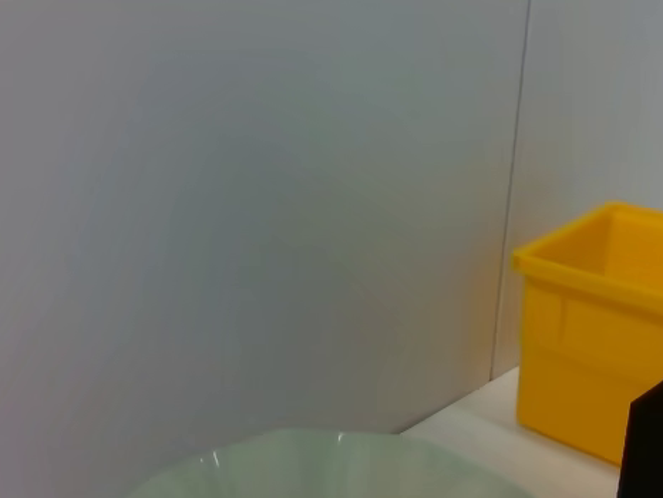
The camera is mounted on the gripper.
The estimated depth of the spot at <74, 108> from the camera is 326 mm.
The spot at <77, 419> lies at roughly 367 mm from the camera.
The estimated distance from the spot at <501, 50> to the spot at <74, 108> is 281 mm.
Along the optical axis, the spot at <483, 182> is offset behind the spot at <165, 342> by 149 mm.
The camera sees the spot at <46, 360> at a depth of 348 mm.
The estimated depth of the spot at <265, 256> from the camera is 419 mm.
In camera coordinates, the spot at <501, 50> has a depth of 515 mm.
